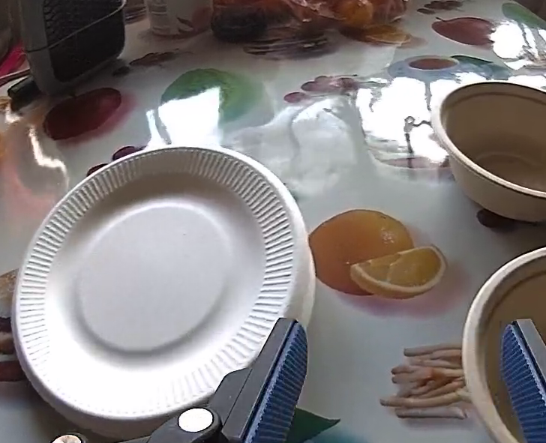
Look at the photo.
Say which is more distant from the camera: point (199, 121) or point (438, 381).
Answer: Point (199, 121).
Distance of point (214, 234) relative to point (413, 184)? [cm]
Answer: 14.0 centimeters.
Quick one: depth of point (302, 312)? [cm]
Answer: 21.6 centimeters.
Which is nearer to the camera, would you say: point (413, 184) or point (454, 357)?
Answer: Point (454, 357).
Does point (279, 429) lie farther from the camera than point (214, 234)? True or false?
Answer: False.
